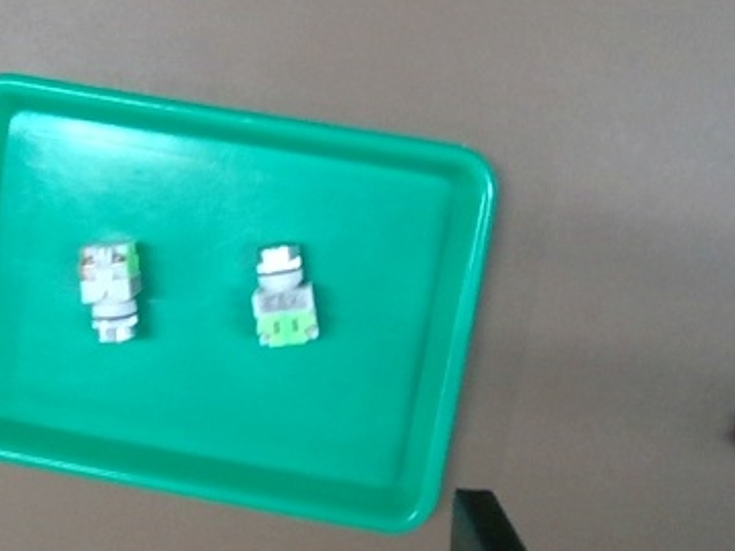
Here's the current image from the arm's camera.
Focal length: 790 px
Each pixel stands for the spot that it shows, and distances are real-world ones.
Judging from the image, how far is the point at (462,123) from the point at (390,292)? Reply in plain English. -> 119 mm or so.
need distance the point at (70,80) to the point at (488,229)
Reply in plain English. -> Roughly 286 mm.
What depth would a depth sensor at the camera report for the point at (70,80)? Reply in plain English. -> About 493 mm.
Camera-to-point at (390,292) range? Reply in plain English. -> About 529 mm.
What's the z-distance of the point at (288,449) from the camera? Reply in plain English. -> 542 mm, roughly.
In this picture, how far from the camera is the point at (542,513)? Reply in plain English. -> Roughly 560 mm.
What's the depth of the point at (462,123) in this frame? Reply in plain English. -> Somewhere near 515 mm.
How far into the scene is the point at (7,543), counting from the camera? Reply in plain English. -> Estimated at 540 mm.
